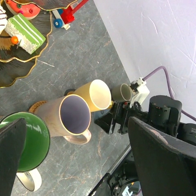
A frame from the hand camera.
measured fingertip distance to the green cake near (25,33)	22 cm
